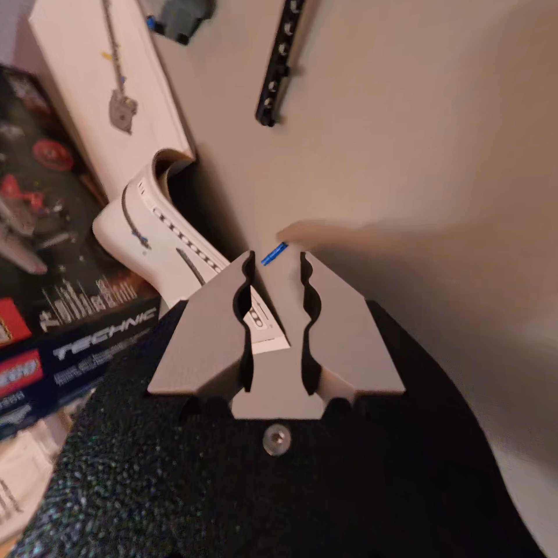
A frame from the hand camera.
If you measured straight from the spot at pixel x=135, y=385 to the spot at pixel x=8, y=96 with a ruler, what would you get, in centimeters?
about 32.5 centimeters
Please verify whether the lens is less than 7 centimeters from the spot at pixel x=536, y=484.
no
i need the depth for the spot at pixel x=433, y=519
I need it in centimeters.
about 4.0 centimeters
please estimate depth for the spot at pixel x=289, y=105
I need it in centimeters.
about 14.2 centimeters
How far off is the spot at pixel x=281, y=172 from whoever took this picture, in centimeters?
about 15.6 centimeters
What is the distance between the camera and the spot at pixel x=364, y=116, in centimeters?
about 12.7 centimeters
